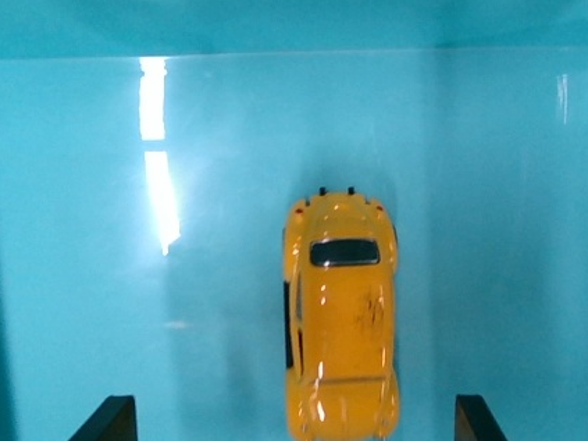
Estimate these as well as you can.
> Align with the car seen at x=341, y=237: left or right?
right
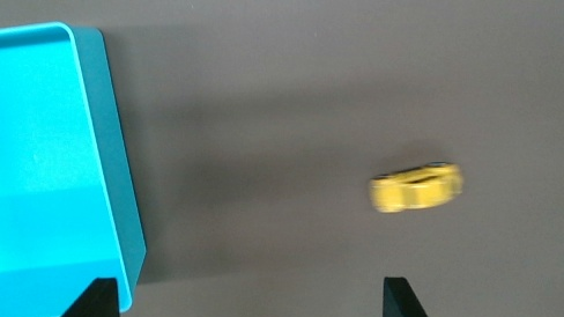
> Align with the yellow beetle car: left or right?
right
